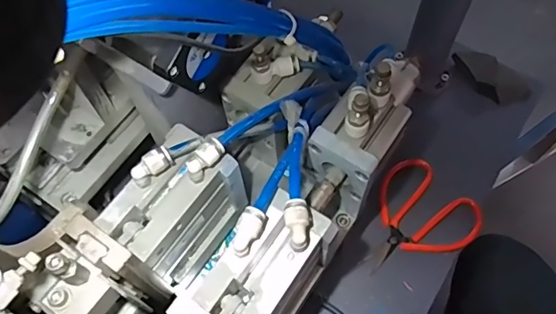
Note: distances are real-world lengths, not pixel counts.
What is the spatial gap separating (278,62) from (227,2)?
0.330ft

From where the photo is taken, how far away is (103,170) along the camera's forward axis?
0.351m

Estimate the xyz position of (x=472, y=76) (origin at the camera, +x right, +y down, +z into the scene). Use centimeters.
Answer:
(19.6, -8.1, 48.8)

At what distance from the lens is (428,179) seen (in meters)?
0.456

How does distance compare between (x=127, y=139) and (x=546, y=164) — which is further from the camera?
(x=546, y=164)

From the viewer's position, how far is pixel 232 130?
0.294 m

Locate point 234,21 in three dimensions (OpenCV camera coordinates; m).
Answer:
(-0.019, -0.060, 0.215)

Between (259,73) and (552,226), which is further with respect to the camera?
(552,226)

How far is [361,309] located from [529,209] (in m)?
0.859

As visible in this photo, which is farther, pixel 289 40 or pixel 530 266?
pixel 530 266

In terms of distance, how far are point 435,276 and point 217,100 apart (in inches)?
9.46

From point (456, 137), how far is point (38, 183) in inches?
38.03

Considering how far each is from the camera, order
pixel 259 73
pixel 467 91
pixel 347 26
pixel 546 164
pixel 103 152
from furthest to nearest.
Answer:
pixel 546 164, pixel 347 26, pixel 467 91, pixel 103 152, pixel 259 73

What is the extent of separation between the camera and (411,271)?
0.421 m

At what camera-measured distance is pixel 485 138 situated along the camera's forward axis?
107.3 cm

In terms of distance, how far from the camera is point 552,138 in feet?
3.145

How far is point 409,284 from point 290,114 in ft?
0.678

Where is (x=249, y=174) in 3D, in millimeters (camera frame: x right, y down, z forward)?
(-23, 14, 387)

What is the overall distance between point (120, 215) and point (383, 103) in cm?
17.3

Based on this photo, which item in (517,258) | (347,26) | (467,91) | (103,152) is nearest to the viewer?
(103,152)

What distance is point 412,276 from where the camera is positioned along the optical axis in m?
0.419

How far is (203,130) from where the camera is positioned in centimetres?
35.3

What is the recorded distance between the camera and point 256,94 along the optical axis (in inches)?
12.57
